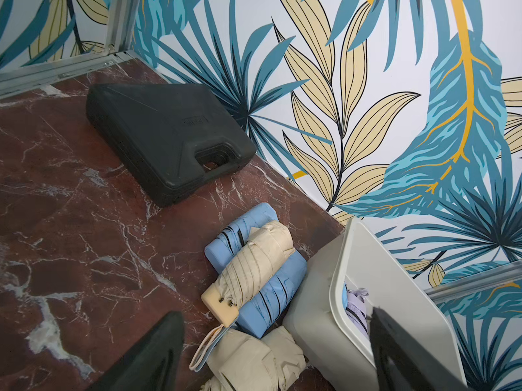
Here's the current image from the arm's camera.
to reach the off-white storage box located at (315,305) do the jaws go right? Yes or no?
yes
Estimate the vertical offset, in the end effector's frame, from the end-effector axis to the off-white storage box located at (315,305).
down by 18.3 cm
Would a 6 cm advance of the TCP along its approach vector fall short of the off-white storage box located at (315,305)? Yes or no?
yes
